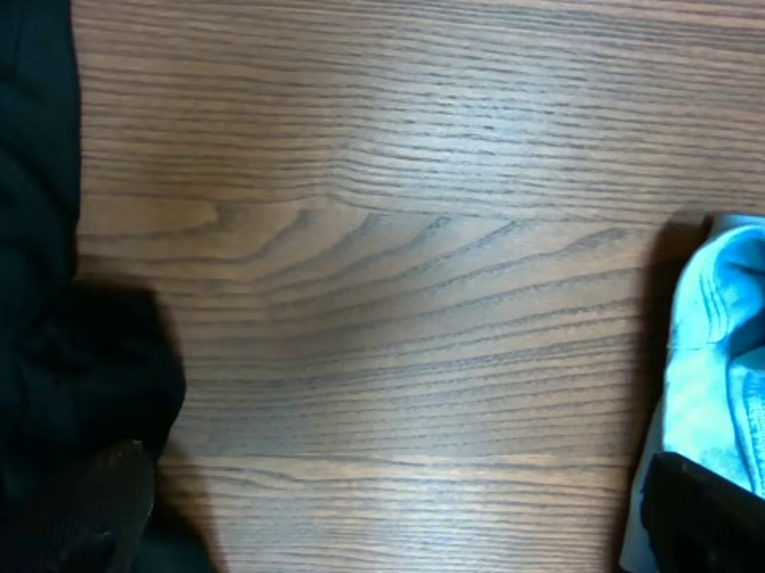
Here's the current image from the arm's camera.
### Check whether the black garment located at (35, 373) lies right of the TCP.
no

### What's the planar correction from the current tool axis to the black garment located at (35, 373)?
left 143 mm, down 47 mm

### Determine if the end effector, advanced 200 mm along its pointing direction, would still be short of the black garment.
no

